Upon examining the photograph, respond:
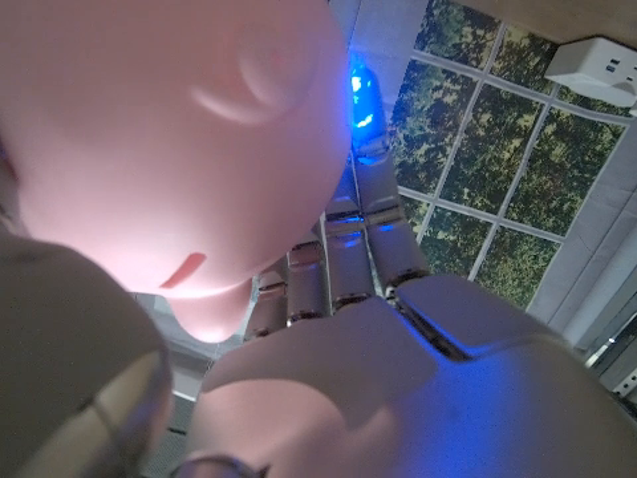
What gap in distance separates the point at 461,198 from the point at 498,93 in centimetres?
17.3

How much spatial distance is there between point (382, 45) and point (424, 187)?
23.9 centimetres

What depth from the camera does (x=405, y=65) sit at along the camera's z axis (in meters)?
0.524

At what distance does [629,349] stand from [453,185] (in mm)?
1685

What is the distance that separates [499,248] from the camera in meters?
0.643

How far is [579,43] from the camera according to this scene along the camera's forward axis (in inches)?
19.47

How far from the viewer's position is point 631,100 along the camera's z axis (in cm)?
51.4

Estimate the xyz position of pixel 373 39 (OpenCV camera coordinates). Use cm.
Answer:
(8.6, -29.7, 49.9)

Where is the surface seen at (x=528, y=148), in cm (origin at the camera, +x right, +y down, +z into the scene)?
(38.2, -15.3, 59.0)

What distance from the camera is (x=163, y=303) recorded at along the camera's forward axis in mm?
654

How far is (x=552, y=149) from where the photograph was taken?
0.595 metres

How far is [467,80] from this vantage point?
544 millimetres

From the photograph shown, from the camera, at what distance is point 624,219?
602mm

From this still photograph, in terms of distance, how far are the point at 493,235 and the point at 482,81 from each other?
0.266 metres

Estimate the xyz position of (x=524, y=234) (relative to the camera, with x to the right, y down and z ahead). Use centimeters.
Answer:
(40.7, -0.8, 63.7)

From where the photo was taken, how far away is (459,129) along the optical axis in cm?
56.7

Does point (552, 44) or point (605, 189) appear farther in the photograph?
point (605, 189)

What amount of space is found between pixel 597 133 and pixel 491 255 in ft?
0.851

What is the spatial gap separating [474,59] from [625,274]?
1.537 feet

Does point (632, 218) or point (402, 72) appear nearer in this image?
point (402, 72)
